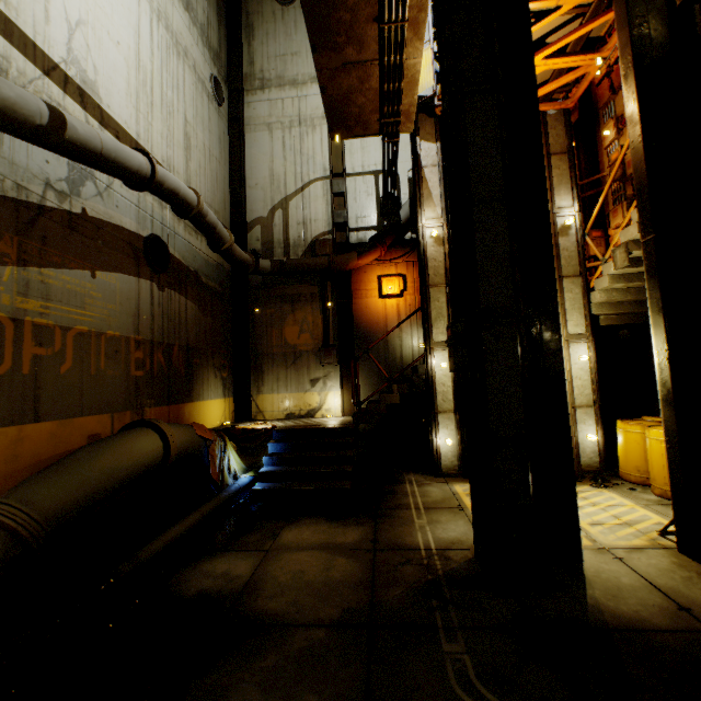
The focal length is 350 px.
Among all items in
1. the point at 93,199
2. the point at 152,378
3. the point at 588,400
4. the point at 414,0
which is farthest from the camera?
the point at 588,400

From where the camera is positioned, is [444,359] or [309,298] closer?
[444,359]

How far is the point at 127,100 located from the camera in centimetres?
696

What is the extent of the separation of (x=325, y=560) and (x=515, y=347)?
11.9 ft

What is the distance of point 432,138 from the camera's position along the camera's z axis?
871cm

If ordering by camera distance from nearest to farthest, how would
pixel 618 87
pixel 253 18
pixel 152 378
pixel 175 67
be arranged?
pixel 152 378 → pixel 175 67 → pixel 618 87 → pixel 253 18

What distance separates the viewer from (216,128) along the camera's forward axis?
1092 centimetres

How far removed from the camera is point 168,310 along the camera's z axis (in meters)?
7.91

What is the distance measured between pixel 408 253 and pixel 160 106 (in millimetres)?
7367

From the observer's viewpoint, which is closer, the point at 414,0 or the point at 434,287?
the point at 414,0

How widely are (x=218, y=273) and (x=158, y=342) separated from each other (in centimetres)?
371

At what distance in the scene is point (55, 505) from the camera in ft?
12.1

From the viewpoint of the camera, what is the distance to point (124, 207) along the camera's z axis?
6.70 meters

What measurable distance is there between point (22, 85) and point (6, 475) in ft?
17.2

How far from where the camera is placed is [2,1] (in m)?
4.64

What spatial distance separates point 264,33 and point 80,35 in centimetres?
872

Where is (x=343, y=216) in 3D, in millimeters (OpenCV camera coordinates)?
(-228, -4295, 11219)

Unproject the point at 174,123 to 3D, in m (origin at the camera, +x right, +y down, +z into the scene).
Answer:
(-4.31, -5.58, 8.60)

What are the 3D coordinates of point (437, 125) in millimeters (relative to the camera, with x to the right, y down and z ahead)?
(2152, -5564, 8664)

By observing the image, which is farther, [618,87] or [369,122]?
[618,87]

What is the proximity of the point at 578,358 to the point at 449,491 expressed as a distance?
168 inches

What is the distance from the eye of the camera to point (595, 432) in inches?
309

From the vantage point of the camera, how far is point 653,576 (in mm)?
3900
